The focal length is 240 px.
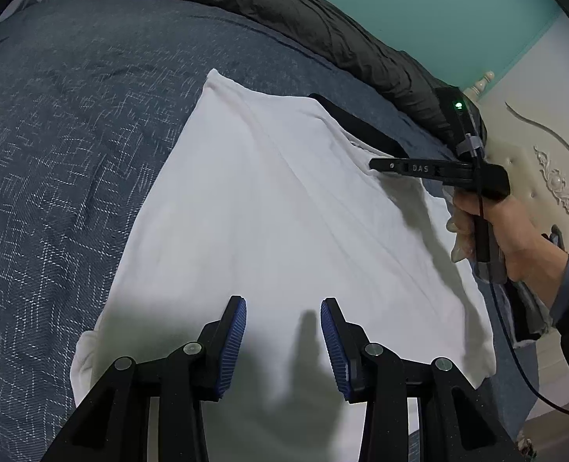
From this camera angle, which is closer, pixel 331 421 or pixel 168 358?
pixel 168 358

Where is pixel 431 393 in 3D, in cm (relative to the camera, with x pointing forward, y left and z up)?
(5.3, -4.9, -5.3)

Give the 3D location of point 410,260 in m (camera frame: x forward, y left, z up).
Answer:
(0.223, -0.133, -0.030)

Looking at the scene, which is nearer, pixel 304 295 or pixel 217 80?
pixel 304 295

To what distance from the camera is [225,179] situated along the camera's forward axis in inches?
5.90

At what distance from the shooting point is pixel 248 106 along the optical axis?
0.647 ft

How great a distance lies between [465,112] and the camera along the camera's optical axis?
16.1 cm

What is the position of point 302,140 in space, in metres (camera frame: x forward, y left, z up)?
(0.215, -0.017, 0.086)

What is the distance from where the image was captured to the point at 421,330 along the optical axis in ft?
0.591

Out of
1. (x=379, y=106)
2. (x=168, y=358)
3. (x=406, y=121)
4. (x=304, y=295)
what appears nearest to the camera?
(x=168, y=358)

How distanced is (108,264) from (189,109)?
147mm

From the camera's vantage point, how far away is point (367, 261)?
0.602ft

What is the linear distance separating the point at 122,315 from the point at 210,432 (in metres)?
0.069

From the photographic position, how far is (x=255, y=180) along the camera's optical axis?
0.161 metres

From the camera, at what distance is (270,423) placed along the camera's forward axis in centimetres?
9.1

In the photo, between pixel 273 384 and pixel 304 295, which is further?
pixel 304 295

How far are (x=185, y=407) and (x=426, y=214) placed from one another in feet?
1.154

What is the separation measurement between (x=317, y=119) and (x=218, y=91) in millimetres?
111

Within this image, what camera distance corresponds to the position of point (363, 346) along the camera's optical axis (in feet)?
0.259

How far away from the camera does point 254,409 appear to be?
9.2 cm

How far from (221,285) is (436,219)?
338 millimetres

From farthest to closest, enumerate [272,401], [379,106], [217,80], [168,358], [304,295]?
[379,106]
[217,80]
[304,295]
[272,401]
[168,358]

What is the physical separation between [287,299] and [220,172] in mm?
91
